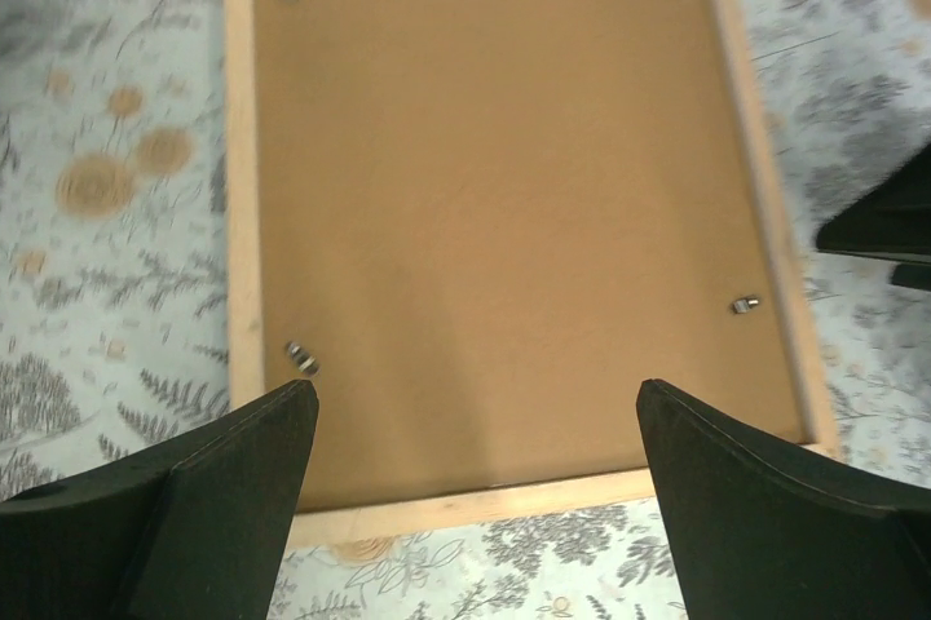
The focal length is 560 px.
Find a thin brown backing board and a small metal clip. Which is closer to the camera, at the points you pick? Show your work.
Thin brown backing board: at (513, 257), depth: about 33.5 cm
Small metal clip: at (304, 361), depth: about 29.6 cm
Comparison: 29.6 < 33.5
Answer: small metal clip
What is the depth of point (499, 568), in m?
0.298
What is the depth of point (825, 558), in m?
0.068
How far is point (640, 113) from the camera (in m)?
0.372
